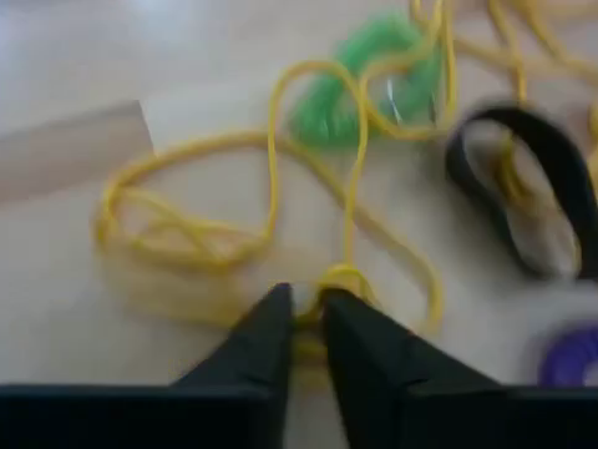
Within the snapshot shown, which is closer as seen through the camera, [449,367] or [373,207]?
[449,367]

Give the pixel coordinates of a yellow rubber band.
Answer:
(343, 277)

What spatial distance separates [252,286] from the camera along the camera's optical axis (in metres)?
0.100

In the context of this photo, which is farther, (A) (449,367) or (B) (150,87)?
(B) (150,87)

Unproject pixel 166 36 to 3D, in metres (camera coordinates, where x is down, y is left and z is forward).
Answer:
(-0.057, 0.040, 0.119)

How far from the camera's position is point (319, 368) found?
9.8 cm

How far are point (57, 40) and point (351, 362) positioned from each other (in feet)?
0.393

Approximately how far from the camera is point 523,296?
0.109 metres

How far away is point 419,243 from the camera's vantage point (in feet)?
0.358

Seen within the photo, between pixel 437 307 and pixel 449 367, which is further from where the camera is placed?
pixel 437 307

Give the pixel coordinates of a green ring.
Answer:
[349,92]

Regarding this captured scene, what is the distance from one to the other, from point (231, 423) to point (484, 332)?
0.089 m

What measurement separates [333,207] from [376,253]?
0.017 meters

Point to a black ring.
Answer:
(530, 187)

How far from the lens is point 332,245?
10.6cm

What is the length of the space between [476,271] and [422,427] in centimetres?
6.6

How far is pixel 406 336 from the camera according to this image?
0.250ft

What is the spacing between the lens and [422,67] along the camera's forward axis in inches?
4.68

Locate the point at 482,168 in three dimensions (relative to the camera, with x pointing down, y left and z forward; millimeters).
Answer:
(-16, -52, 117)

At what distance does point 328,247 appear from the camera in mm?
105
